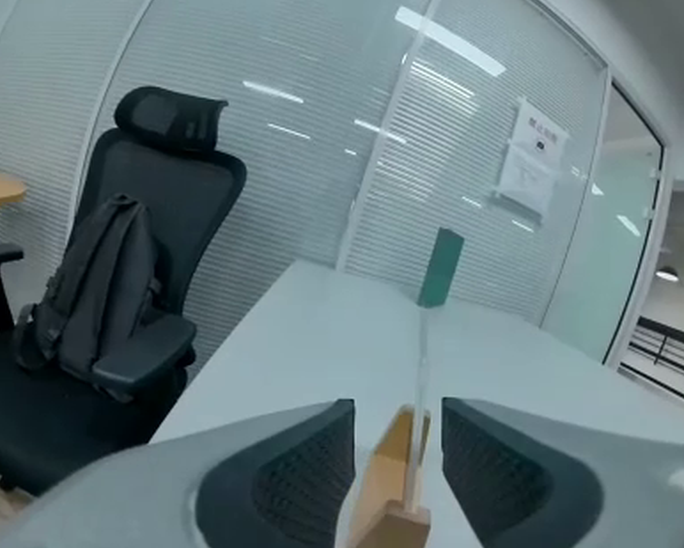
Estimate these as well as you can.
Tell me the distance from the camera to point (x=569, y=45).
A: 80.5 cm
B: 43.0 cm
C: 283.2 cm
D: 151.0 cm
A
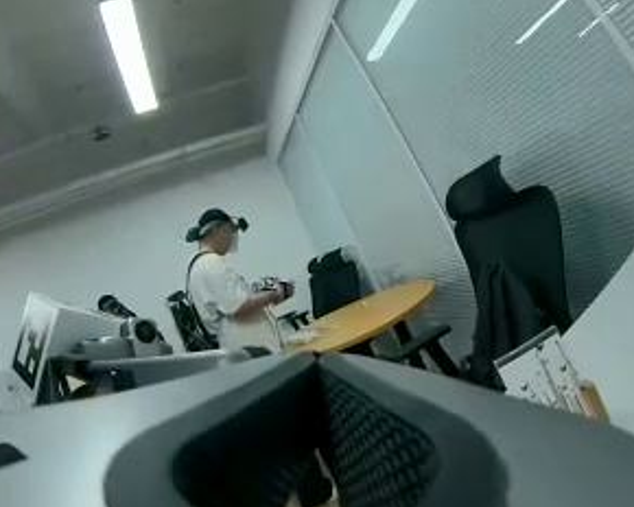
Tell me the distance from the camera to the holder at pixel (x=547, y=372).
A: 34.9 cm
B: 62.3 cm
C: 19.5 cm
A
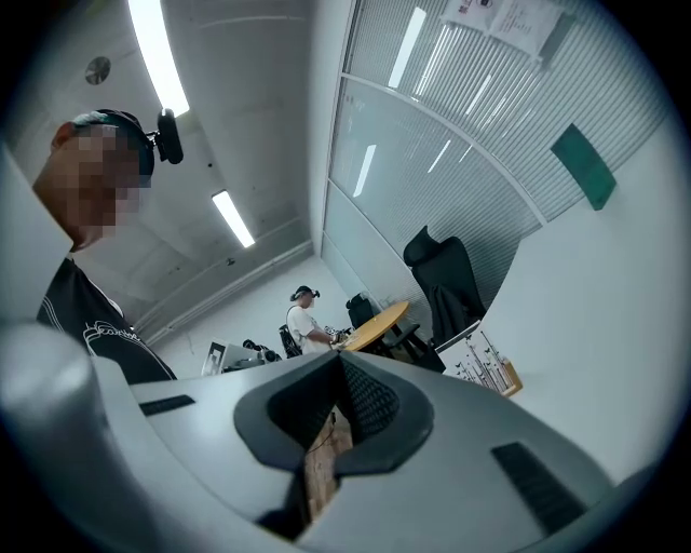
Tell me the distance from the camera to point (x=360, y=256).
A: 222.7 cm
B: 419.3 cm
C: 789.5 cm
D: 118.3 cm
A
